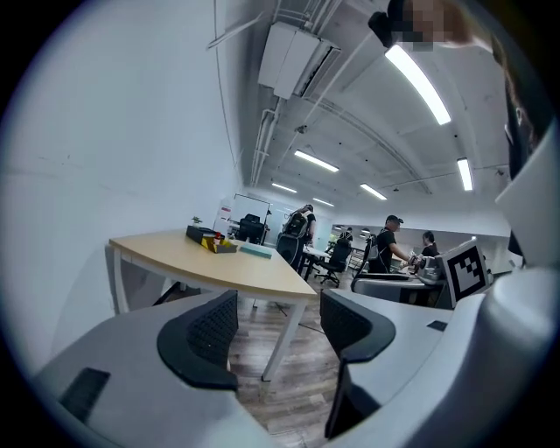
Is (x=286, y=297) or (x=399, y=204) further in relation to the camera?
(x=399, y=204)

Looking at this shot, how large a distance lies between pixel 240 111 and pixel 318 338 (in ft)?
11.312

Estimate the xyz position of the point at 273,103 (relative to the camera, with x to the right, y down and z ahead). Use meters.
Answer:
(-0.158, -2.668, 2.300)

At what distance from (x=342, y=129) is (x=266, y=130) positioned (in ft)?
6.183

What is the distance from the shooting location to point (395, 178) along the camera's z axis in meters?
3.652

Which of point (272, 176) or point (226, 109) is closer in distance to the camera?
point (226, 109)

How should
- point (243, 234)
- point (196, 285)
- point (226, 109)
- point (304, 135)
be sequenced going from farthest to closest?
point (304, 135) > point (243, 234) > point (226, 109) > point (196, 285)

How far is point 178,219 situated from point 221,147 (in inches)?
50.06

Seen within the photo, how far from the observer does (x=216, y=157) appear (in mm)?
1668

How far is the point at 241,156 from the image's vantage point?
343.0 centimetres

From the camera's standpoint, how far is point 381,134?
6.918ft

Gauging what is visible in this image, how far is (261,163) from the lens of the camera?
13.275 feet

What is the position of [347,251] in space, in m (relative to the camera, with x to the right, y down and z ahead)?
(1.796, 0.720, 3.276)

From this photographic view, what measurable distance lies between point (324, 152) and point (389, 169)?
7.364 ft

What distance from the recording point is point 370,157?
3285mm

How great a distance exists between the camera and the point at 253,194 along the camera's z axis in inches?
221.00

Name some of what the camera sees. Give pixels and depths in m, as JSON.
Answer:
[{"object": "box", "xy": [196, 233], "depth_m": 0.873}]

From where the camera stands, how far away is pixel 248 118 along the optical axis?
255.6 cm
